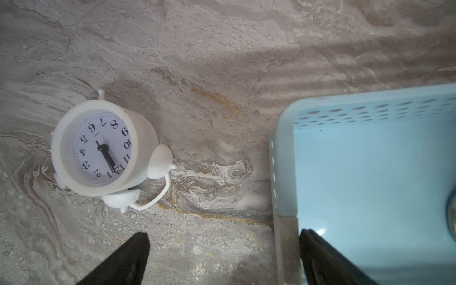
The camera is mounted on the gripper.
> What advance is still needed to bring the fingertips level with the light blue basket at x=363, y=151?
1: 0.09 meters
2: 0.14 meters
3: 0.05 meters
1
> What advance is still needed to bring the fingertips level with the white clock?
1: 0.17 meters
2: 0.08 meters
2
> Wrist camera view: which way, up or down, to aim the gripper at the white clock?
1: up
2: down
1
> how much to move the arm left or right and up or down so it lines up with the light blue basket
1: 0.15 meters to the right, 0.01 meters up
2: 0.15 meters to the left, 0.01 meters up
1
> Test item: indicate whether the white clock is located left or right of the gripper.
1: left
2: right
1
